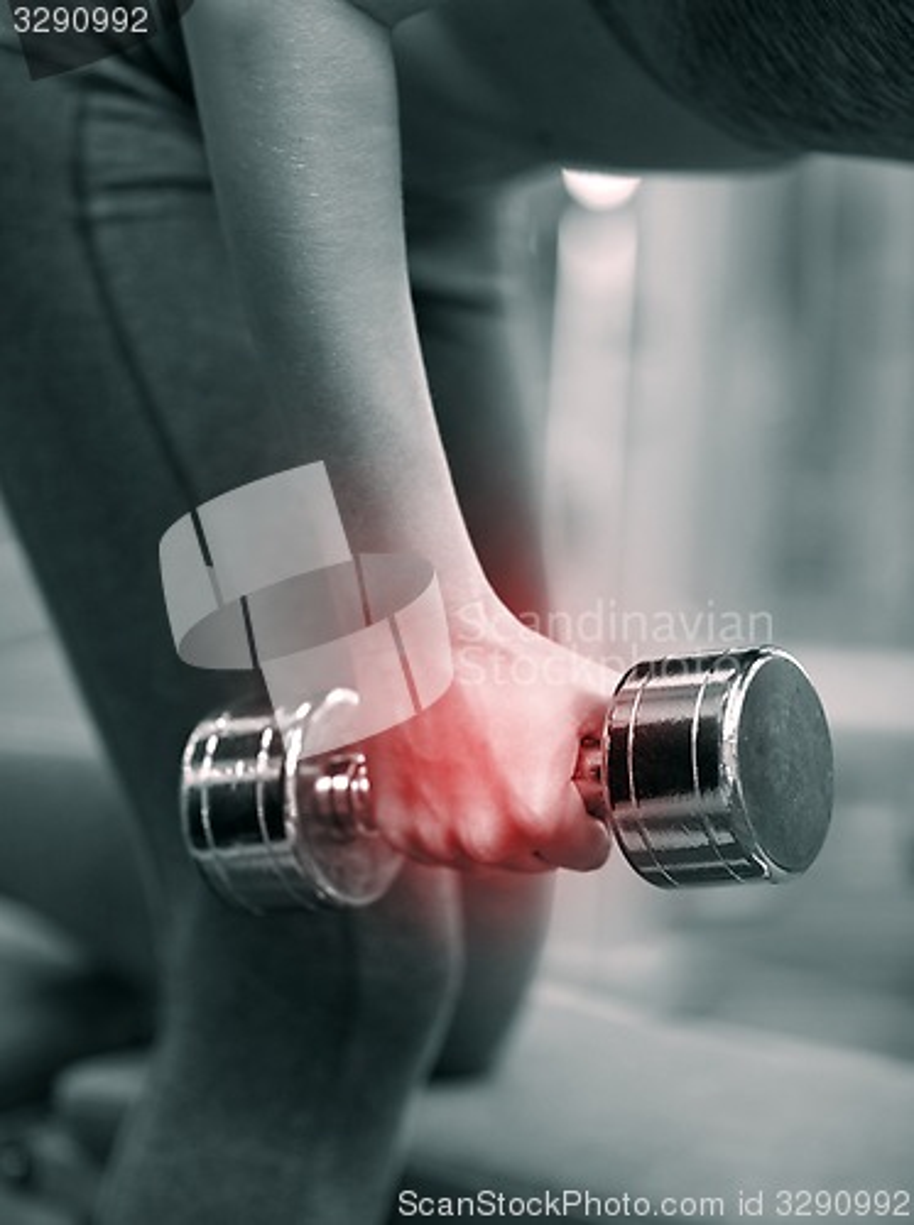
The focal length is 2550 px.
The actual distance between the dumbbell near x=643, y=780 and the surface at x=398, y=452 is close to 15 centimeters.
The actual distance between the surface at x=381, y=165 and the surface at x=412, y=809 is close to 23 centimeters.
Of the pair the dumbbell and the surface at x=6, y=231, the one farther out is the surface at x=6, y=231.
